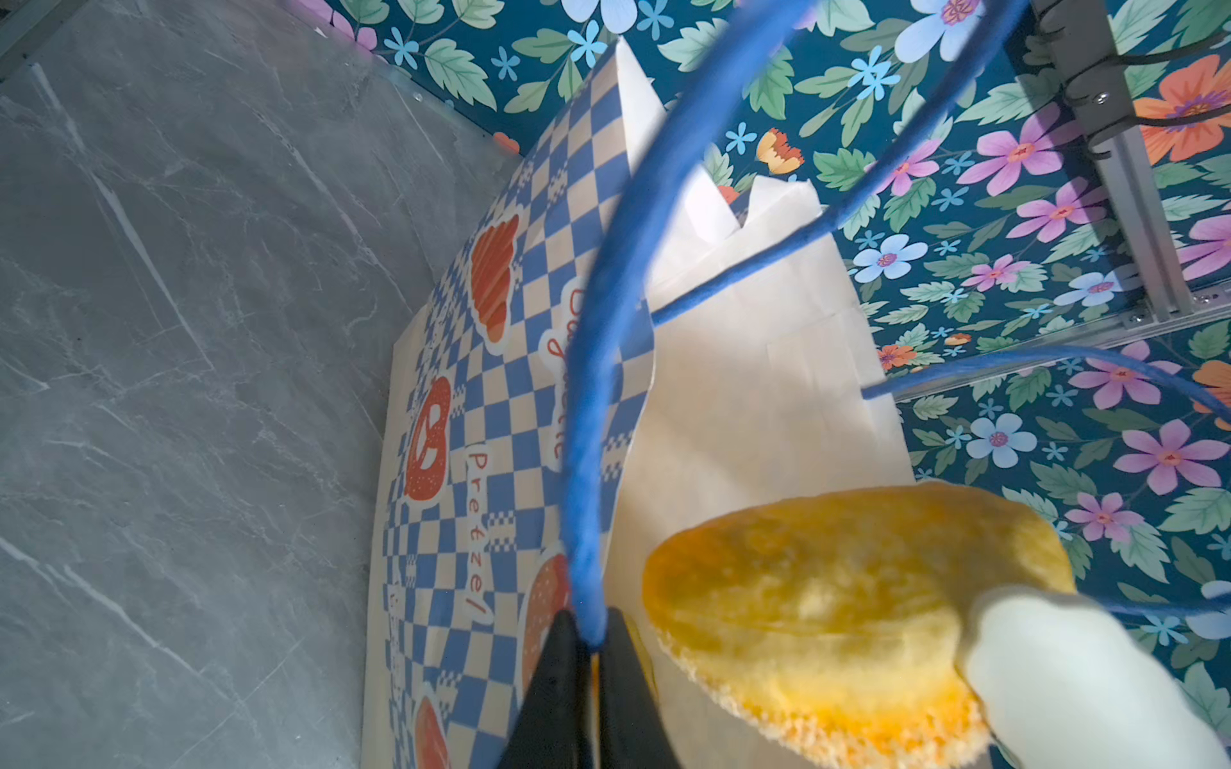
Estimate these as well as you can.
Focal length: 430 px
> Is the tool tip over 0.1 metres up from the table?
Yes
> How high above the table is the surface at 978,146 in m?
0.316 metres
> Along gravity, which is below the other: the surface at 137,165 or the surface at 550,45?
The surface at 137,165
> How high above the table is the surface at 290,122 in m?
0.000 metres
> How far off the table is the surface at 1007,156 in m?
0.331 metres
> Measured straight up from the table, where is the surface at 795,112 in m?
0.214 metres
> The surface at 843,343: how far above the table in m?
0.277 metres
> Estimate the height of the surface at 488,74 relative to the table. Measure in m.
0.046 metres
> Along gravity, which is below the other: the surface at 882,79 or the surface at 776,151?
The surface at 776,151
